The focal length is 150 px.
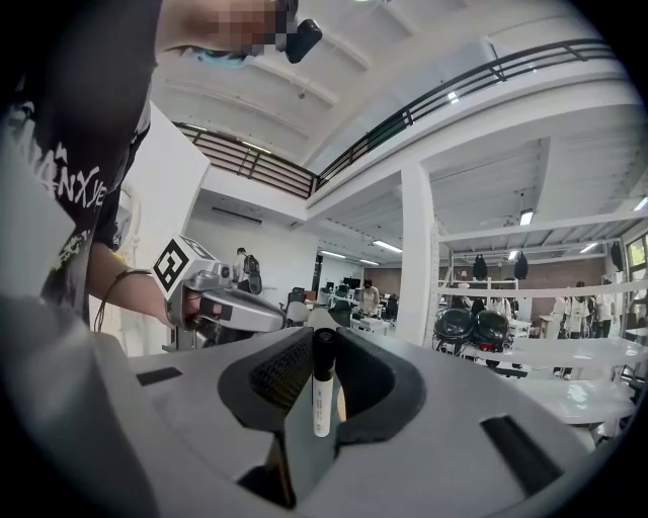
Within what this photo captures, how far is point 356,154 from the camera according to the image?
8.337ft

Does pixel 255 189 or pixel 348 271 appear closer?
pixel 255 189

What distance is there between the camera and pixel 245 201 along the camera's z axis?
9.170ft

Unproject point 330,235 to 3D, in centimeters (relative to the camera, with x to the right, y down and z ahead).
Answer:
(18.3, -68.2, 488.4)

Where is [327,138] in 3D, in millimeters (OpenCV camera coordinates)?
(73, -3275, 3614)

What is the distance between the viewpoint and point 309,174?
3.621 metres

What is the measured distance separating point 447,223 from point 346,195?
2.357m

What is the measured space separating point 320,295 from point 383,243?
2.987 m

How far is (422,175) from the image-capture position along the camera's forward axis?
1.261 metres

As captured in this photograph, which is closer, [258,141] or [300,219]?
[300,219]

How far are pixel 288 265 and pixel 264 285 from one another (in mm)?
877

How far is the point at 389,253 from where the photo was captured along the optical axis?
205.20 inches

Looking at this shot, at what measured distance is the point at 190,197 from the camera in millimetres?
1057

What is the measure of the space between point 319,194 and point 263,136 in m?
4.579

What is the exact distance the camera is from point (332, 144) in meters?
3.941

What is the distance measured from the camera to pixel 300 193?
11.397 ft

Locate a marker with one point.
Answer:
(322,390)

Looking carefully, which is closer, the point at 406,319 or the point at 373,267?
the point at 406,319
